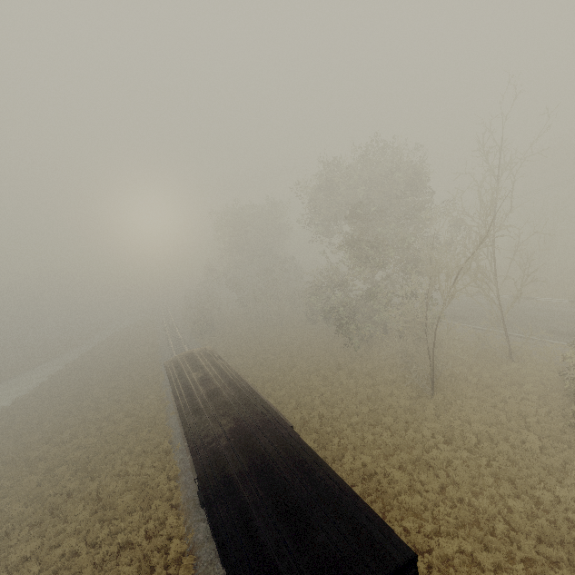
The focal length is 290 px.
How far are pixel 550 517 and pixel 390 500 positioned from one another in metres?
5.69

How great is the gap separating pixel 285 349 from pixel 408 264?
636 inches

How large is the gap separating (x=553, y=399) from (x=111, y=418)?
32.1 meters

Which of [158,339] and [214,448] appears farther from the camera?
[158,339]

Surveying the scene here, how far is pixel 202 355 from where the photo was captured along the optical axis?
19.9 meters

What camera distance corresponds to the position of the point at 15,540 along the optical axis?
14.7 m

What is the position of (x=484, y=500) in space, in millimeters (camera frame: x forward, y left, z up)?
(11688, -7931, -8604)

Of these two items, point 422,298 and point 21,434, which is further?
point 21,434

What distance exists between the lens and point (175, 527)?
1361cm

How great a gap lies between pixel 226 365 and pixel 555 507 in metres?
15.9

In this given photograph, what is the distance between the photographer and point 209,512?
25.9 feet

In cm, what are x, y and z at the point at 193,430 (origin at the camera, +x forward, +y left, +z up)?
(1175, 381, -579)

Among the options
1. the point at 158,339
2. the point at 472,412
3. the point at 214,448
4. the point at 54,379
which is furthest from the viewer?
the point at 158,339

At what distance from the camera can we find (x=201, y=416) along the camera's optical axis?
1248 cm

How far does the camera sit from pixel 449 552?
10226mm

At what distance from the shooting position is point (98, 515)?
15.2 metres

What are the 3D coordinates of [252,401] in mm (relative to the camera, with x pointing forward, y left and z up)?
(12885, 1546, -5048)

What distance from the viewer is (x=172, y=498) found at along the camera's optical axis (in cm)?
1537

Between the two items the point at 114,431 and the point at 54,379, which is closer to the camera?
the point at 114,431

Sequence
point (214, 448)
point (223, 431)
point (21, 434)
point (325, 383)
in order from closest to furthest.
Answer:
1. point (214, 448)
2. point (223, 431)
3. point (325, 383)
4. point (21, 434)
